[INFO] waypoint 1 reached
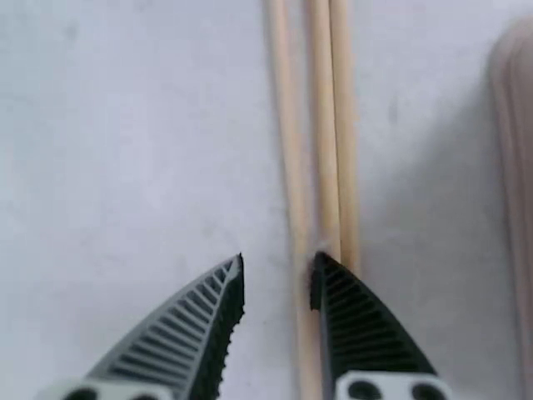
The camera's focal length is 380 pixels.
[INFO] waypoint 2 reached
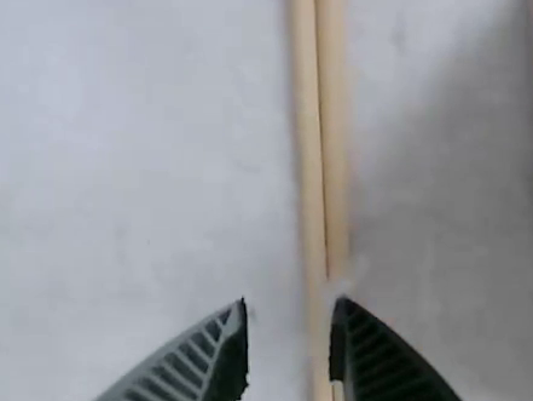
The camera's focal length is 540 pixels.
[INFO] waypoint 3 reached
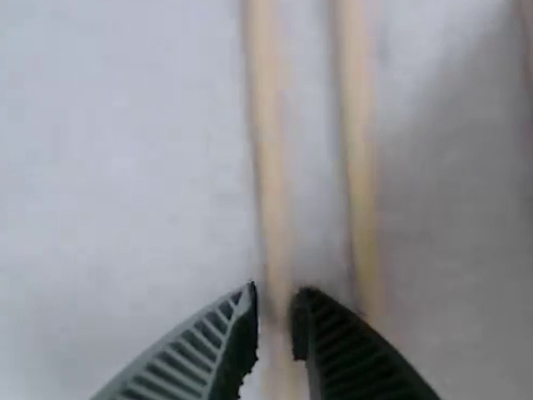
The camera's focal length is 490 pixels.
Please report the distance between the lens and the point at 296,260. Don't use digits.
Five inches.
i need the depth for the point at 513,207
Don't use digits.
Five inches.
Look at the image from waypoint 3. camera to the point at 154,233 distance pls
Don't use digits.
Five inches.
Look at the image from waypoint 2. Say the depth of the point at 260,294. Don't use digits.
Six inches.
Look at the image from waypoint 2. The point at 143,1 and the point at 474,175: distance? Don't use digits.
Four inches.
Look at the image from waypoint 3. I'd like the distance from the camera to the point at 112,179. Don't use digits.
Five inches.
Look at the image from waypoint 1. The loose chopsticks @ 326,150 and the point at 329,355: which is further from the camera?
The loose chopsticks @ 326,150.
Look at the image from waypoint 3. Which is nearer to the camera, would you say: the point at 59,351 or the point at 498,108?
The point at 498,108.
